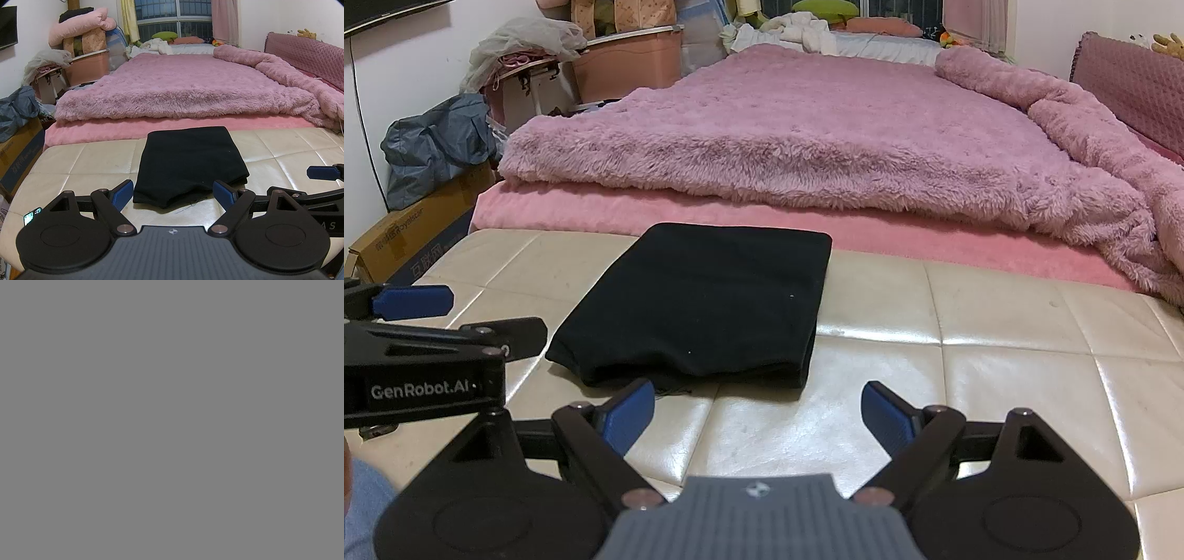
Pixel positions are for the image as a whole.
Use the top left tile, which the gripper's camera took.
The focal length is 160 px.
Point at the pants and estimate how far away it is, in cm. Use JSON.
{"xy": [189, 164], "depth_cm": 35.6}
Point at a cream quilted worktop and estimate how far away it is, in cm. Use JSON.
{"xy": [86, 159], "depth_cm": 44.6}
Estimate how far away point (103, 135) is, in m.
0.53
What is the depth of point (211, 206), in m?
0.30
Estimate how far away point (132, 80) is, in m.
0.85
